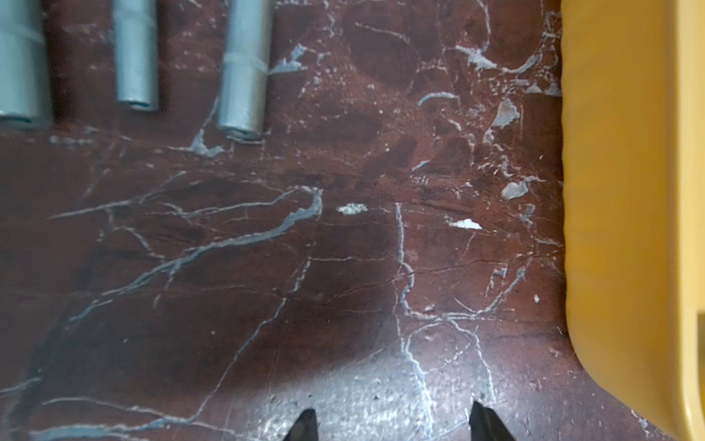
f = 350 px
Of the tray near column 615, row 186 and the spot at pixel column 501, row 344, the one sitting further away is the spot at pixel column 501, row 344.
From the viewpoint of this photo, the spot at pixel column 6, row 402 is 128 millimeters away.
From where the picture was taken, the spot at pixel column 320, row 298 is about 139 millimeters away.
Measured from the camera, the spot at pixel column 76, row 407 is 130 millimeters away.
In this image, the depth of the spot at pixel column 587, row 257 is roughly 125 millimeters.
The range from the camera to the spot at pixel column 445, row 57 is 145 millimeters.
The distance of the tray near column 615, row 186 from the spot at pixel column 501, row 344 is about 78 millimeters.
